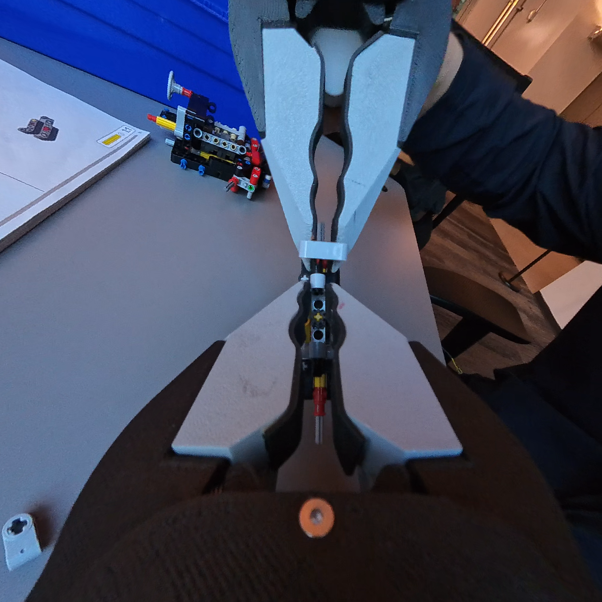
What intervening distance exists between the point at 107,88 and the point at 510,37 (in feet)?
22.149

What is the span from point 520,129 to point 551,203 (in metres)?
0.087

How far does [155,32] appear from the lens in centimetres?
30.2

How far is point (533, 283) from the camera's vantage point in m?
2.853

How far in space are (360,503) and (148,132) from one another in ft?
1.137

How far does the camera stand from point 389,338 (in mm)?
94

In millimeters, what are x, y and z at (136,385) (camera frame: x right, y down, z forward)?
(-84, 44, 156)

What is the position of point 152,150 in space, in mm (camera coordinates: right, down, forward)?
(-138, -140, 292)

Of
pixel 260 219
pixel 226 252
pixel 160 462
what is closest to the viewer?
pixel 160 462

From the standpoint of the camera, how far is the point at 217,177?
308mm

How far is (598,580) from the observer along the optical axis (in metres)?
0.171

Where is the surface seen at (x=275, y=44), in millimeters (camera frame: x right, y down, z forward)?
(-10, -106, 128)

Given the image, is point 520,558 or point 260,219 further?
point 260,219

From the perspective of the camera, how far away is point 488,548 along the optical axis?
4.3cm

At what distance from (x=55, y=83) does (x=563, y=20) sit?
20.121 feet

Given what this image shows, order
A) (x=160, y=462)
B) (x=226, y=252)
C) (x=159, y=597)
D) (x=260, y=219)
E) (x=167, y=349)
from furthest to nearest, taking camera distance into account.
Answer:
1. (x=260, y=219)
2. (x=226, y=252)
3. (x=167, y=349)
4. (x=160, y=462)
5. (x=159, y=597)

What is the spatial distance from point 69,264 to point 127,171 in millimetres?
112

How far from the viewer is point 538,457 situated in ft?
0.768

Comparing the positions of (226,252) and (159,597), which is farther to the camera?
(226,252)

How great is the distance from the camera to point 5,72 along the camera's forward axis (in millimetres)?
262

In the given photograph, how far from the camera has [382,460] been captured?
64mm

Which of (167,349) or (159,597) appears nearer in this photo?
(159,597)

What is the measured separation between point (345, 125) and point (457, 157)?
0.207 metres
